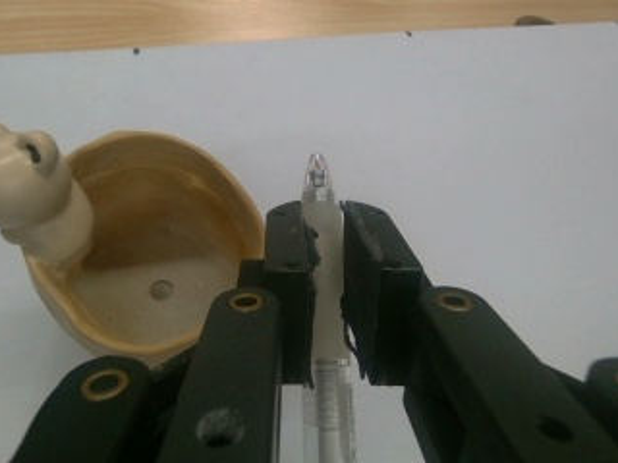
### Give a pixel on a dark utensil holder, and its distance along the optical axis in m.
I can't spot any dark utensil holder.

